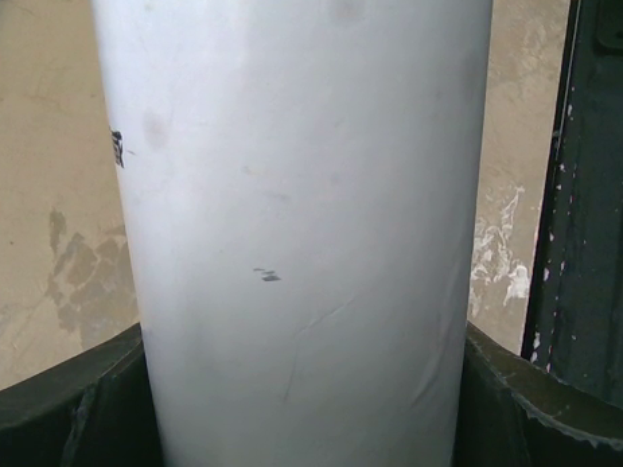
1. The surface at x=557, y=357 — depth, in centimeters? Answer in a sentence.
Measured from the camera, the surface at x=557, y=357 is 29.0 centimeters away.
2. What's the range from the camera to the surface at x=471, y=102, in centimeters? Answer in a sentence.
The depth of the surface at x=471, y=102 is 7.4 centimeters.
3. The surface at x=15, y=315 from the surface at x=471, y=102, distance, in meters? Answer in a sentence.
Measured in 3D, the distance from the surface at x=15, y=315 to the surface at x=471, y=102 is 0.385 meters.
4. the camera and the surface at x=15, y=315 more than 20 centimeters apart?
yep
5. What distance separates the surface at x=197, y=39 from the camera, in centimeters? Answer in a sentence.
In this image, the depth of the surface at x=197, y=39 is roughly 6.3 centimeters.
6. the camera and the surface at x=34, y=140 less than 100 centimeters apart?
yep
